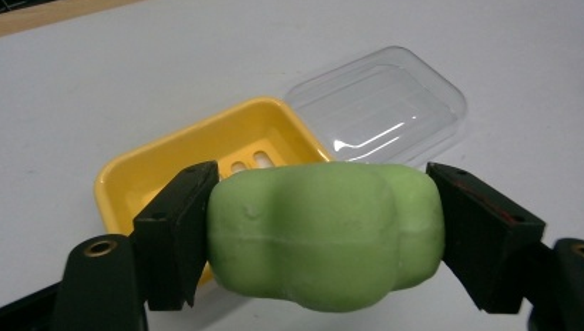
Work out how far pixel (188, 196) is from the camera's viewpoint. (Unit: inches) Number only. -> 3.1
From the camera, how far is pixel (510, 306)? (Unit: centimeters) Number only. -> 7.4
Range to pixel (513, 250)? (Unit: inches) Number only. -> 2.8
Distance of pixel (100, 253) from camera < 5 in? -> yes
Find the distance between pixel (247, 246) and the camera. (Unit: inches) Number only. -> 3.0
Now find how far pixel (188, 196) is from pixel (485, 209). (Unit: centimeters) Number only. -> 7.3
